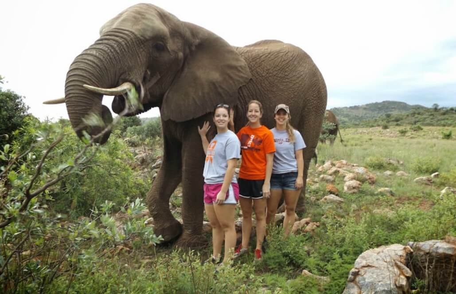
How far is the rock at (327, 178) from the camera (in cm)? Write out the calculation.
Edges: (319, 176), (334, 180)
True span ~ 38.0 cm
Apparent span = sqrt((334 - 319)**2 + (180 - 176)**2) = 16 px
Focal length ~ 360 px
Distance from the camera = focal length * true span / apparent span = 360 * 38.0 / 16 = 855.0 cm
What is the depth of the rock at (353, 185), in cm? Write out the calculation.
Edges: (343, 186), (361, 186)
True span ~ 39.4 cm
Apparent span = 361 - 343 = 18 px
Distance from the camera = focal length * true span / apparent span = 360 * 39.4 / 18 = 788.0 cm
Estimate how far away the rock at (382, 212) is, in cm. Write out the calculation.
Edges: (373, 209), (394, 214)
True span ~ 34.2 cm
Apparent span = sqrt((394 - 373)**2 + (214 - 209)**2) = 22 px
Distance from the camera = focal length * true span / apparent span = 360 * 34.2 / 22 = 559.6 cm
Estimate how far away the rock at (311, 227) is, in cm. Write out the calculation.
Edges: (305, 232), (317, 221)
True span ~ 25.1 cm
Apparent span = sqrt((317 - 305)**2 + (232 - 221)**2) = 16 px
Distance from the camera = focal length * true span / apparent span = 360 * 25.1 / 16 = 564.8 cm
